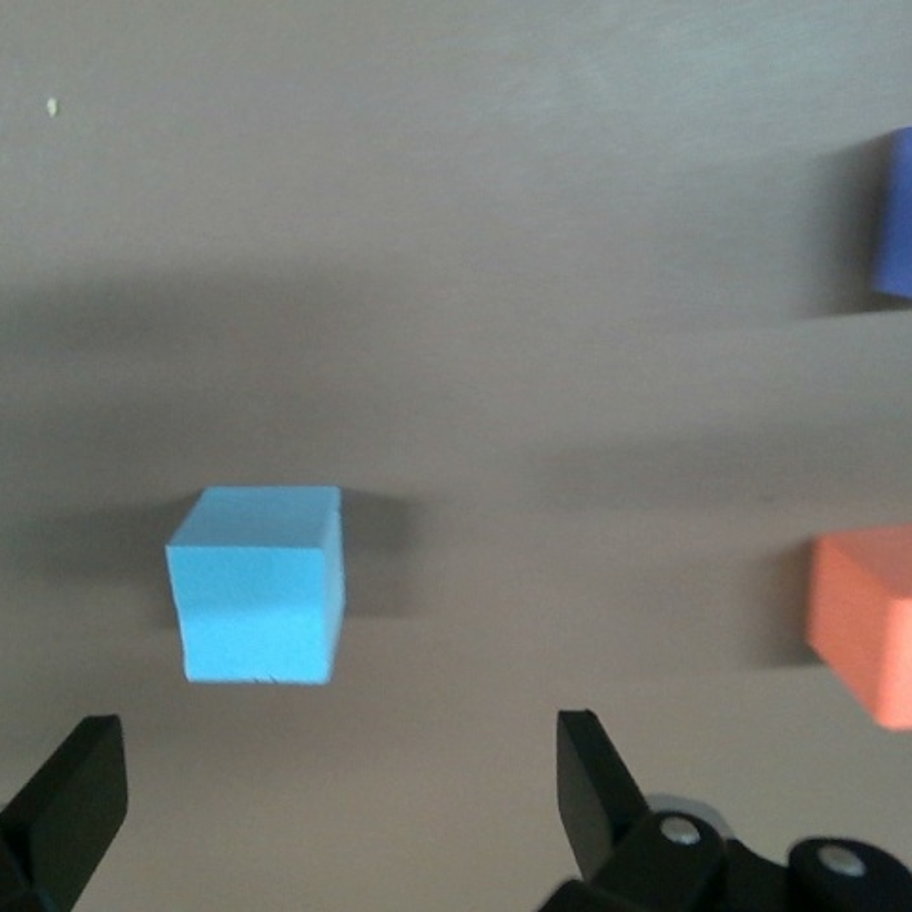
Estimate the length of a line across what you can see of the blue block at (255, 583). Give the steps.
Actual span ~ 8.1 cm
Edge pixels: (255, 487), (255, 681)
Span in pixels = 681 - 487 = 194 px
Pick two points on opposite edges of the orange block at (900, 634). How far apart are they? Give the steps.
Actual span ~ 8.6 cm
Edge pixels: (900, 527), (900, 728)
Span in pixels = 728 - 527 = 201 px
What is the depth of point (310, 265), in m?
0.292
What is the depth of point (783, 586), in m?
0.332
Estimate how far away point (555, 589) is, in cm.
33.8
